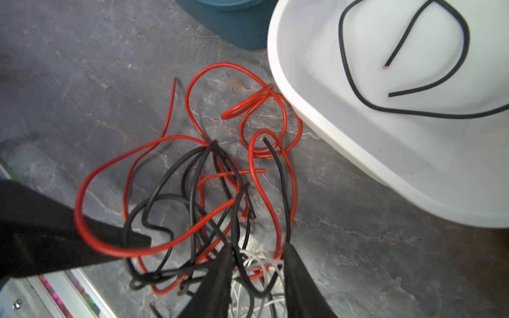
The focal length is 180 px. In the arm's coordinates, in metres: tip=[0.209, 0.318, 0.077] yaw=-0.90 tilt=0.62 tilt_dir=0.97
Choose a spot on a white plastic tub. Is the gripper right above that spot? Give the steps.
White plastic tub: at (441, 160)
Spot straight below the gripper: (270, 222)
Gap right in the picture ≈ 0.131 m
Gap up in the picture ≈ 0.048 m
Picture right, in the arm's axes = (cos(yaw), sin(yaw)) = (cos(-0.90), sin(-0.90)) = (0.622, -0.783)
Picture up, in the arm's axes = (-sin(yaw), cos(yaw)) = (0.783, 0.622)
Move = gap right × picture right + gap up × picture up = 0.131 × (0.622, -0.783) + 0.048 × (0.783, 0.622) = (0.119, -0.073) m
Goal = tip + move = (0.209, 0.318) + (0.119, -0.073) = (0.328, 0.245) m
Distance to move = √(0.119² + (-0.073)²) = 0.140 m
Lined up (within 0.02 m)? 0.140 ≥ 0.02, so no
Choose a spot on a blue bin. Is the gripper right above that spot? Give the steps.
Blue bin: at (237, 20)
Spot straight below the gripper: (270, 222)
Gap right in the picture ≈ -0.016 m
Gap up in the picture ≈ 0.141 m
Picture right, in the arm's axes = (cos(yaw), sin(yaw)) = (cos(-0.90), sin(-0.90)) = (0.622, -0.783)
Picture up, in the arm's axes = (-sin(yaw), cos(yaw)) = (0.783, 0.622)
Move = gap right × picture right + gap up × picture up = -0.016 × (0.622, -0.783) + 0.141 × (0.783, 0.622) = (0.100, 0.100) m
Goal = tip + move = (0.209, 0.318) + (0.100, 0.100) = (0.309, 0.418) m
Distance to move = √(0.100² + 0.100²) = 0.141 m
Lined up (within 0.02 m)? 0.141 ≥ 0.02, so no
